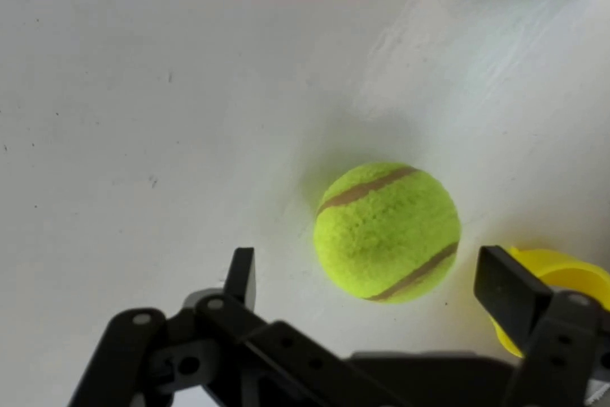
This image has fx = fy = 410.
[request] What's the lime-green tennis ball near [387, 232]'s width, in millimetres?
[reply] 62 millimetres
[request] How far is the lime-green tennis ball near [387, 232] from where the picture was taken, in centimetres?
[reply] 16.8 centimetres
